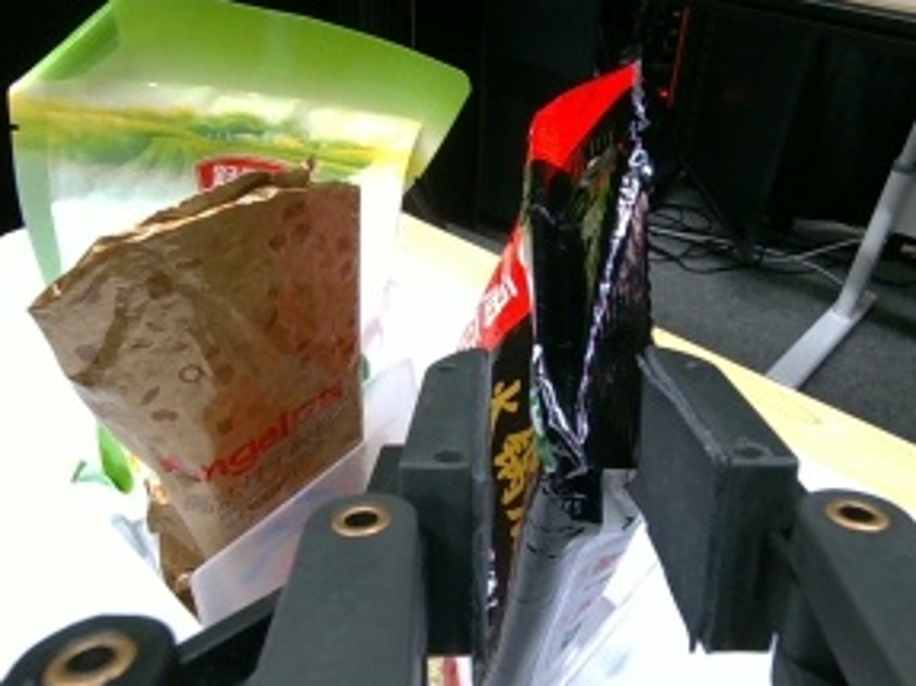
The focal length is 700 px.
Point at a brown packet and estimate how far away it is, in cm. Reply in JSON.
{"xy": [196, 317], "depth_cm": 17.6}
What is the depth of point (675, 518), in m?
0.087
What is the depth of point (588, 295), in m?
0.106
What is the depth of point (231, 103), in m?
0.254
